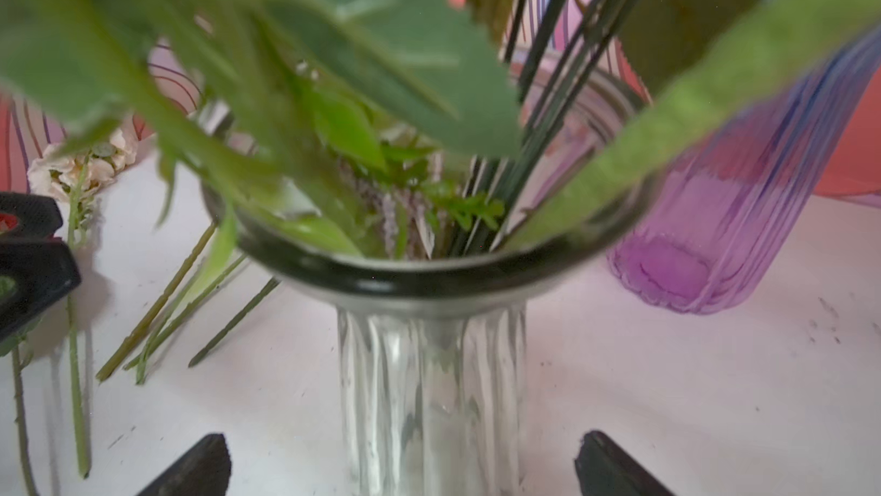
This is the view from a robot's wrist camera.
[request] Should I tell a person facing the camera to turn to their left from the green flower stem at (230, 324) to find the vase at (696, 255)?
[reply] yes
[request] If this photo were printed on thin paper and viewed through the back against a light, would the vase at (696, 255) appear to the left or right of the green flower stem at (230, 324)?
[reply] left
